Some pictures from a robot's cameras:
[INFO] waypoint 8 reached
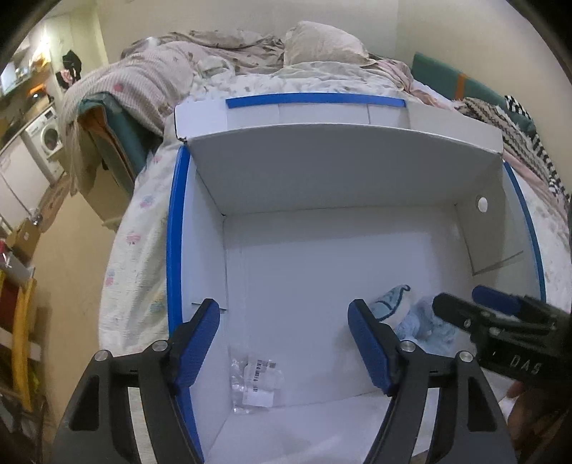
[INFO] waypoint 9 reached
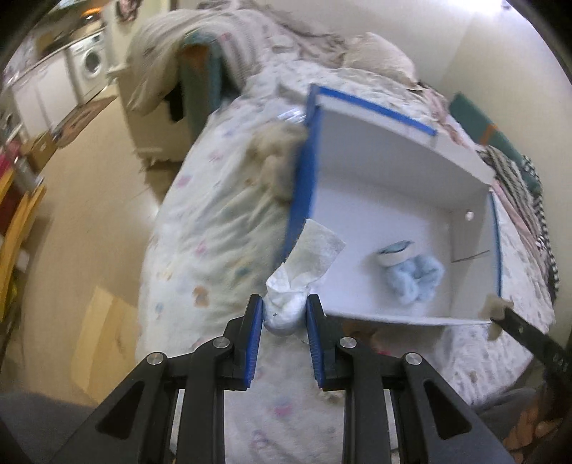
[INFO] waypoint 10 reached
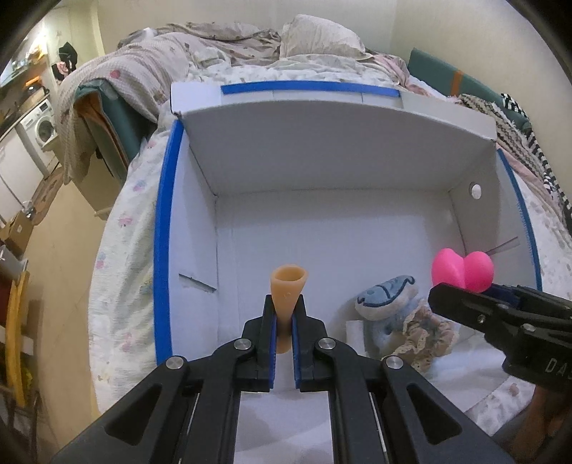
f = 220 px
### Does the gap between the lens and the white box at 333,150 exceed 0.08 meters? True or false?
True.

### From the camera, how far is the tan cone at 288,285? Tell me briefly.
Roughly 0.099 meters from the viewpoint.

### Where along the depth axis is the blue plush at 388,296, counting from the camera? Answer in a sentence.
I'd say 0.175 meters.

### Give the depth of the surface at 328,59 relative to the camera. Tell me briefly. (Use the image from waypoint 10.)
Roughly 0.674 meters.

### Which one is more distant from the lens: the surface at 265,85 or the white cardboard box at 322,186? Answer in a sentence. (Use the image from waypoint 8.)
That would be the surface at 265,85.

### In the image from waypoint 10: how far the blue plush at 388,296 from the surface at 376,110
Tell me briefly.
Roughly 0.157 meters in a straight line.

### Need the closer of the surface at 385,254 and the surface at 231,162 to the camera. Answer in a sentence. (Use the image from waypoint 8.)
The nearer one is the surface at 231,162.

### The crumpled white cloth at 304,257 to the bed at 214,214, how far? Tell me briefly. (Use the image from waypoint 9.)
About 0.233 meters.

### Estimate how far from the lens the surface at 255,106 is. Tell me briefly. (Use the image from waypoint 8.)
0.322 meters.

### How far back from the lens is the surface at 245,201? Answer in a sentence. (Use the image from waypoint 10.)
I'd say 0.244 meters.

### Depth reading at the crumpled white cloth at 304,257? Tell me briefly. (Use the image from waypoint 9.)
Approximately 0.121 meters.

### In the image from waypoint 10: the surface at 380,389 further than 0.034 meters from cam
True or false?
True.

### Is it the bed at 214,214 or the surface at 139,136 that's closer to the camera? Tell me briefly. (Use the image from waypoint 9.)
The bed at 214,214, I think.

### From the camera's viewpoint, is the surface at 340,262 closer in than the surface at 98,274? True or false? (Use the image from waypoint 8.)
True.

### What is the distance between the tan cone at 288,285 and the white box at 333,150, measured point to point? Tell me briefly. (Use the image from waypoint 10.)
approx 0.143 meters

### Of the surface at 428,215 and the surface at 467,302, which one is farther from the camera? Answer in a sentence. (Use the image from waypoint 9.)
The surface at 428,215 is further.

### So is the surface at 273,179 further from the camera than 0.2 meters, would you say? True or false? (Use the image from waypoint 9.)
True.

